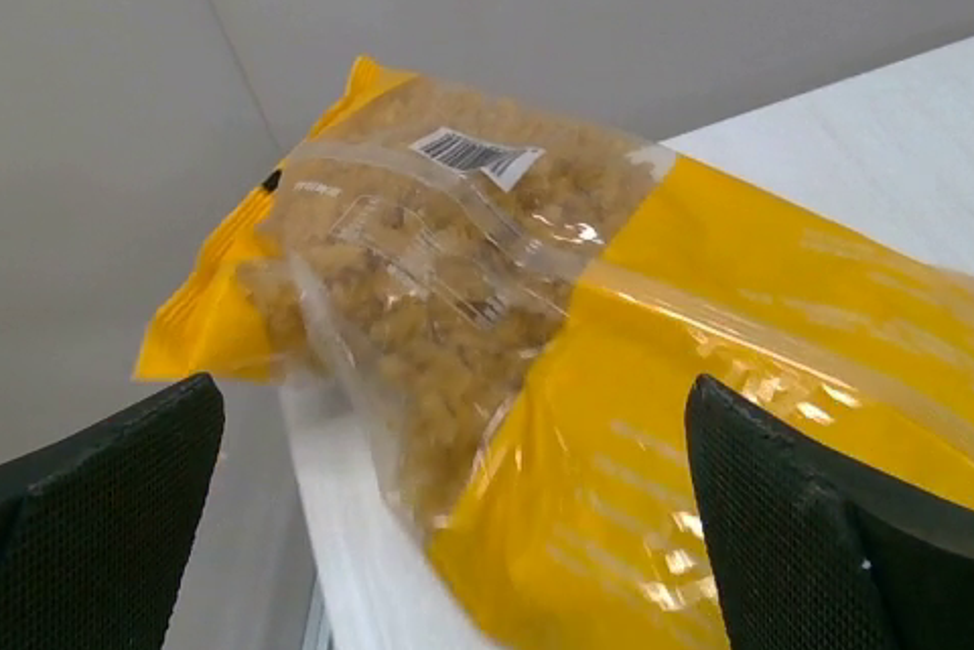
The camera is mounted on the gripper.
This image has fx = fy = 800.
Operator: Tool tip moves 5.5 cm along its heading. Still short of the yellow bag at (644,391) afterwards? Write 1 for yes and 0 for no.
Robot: 0
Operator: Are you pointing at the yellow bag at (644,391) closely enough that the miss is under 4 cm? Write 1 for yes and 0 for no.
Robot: 0
